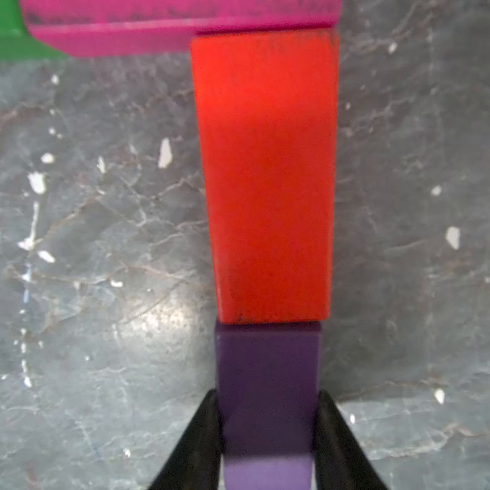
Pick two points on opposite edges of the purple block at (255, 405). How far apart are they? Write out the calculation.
True span ≈ 2.8 cm
Opposite edges: (219, 405), (317, 405)
Span in the image = 317 - 219 = 98 px
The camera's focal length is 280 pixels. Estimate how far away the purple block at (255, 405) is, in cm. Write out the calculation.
Depth = focal length * true span / span in the image = 280 * 2.8 / 98 = 8.0 cm
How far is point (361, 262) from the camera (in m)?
0.084
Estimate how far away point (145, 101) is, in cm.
7.0
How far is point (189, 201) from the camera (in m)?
0.078
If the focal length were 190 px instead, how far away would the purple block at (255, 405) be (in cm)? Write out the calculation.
Depth = focal length * true span / span in the image = 190 * 2.8 / 98 = 5.4 cm
